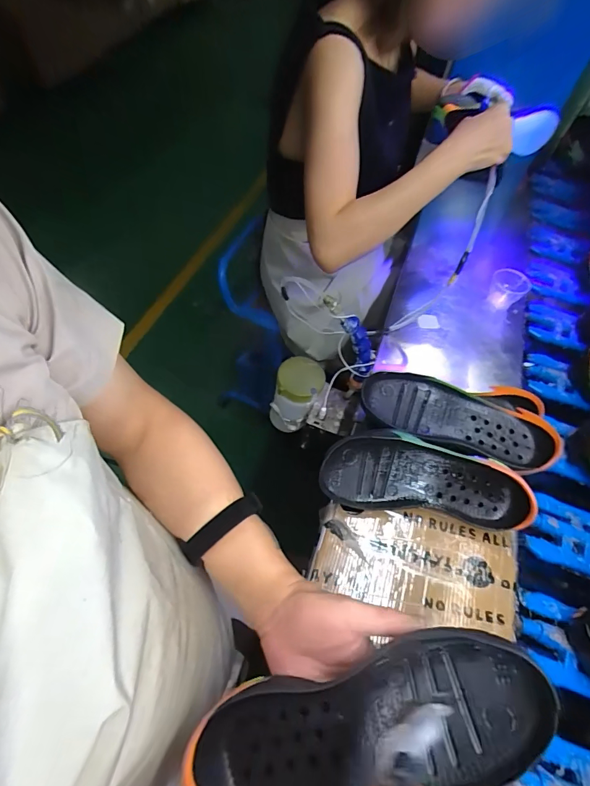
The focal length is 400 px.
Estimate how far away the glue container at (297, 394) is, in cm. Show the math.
Endpoints: (311, 359), (275, 428)
Real size ≈ 12.7 cm
Size in pixels = √((311 − 275)² + (428 − 359)²) = 78 px
Distance = focal length × real size / size in pixels = 400 × 12.7 / 78 = 65.1 cm
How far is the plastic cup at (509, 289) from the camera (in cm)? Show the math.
Endpoints: (489, 288), (531, 288)
Real size ≈ 7.6 cm
Size in pixels = 531 − 489 = 42 px
Distance = focal length × real size / size in pixels = 400 × 7.6 / 42 = 72.4 cm
